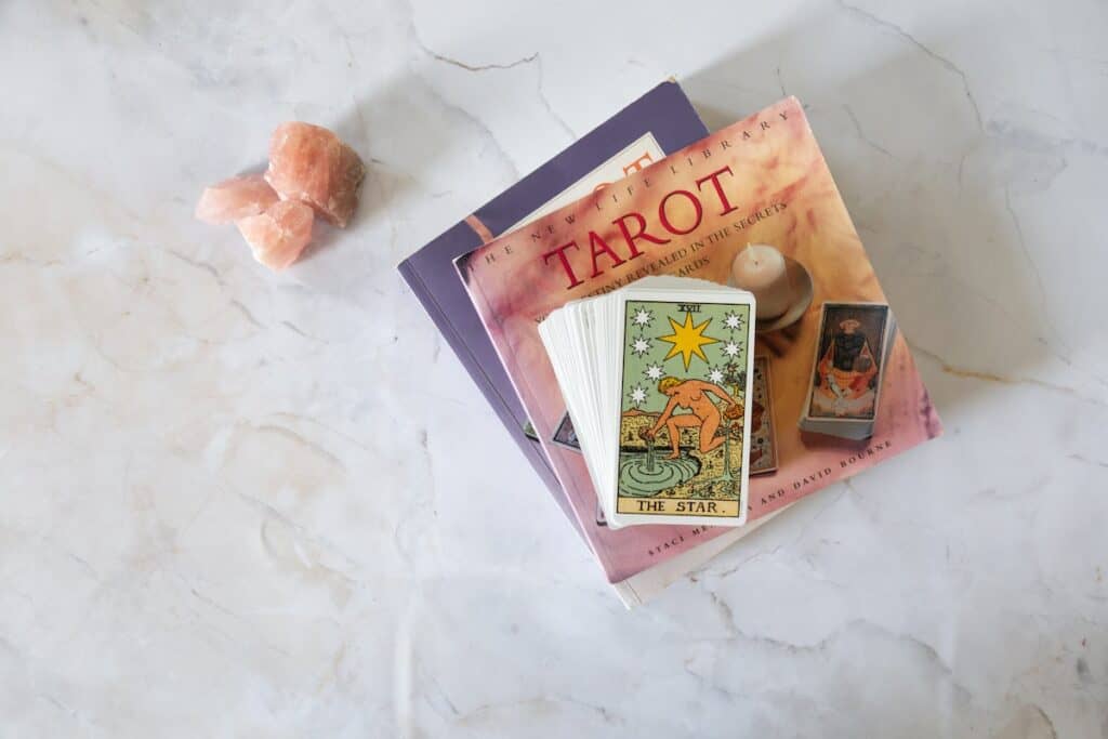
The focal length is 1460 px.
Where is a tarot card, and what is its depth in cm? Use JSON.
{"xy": [684, 406], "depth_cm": 72.5}
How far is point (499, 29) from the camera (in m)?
0.833
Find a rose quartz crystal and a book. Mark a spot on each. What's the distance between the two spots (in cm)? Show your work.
Rose quartz crystal: at (315, 170), depth ≈ 80.3 cm
Book: at (702, 243), depth ≈ 77.6 cm
Offset across the image ≈ 21.6 cm
Depth offset = 80.3 - 77.6 = 2.7 cm
Distance = sqrt(offset across the image^2 + depth offset^2) = sqrt(21.6^2 + 2.7^2) = 21.8 cm
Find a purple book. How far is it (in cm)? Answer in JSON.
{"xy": [522, 207], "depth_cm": 79.9}
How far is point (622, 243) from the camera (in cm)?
77.8
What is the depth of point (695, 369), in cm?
72.3
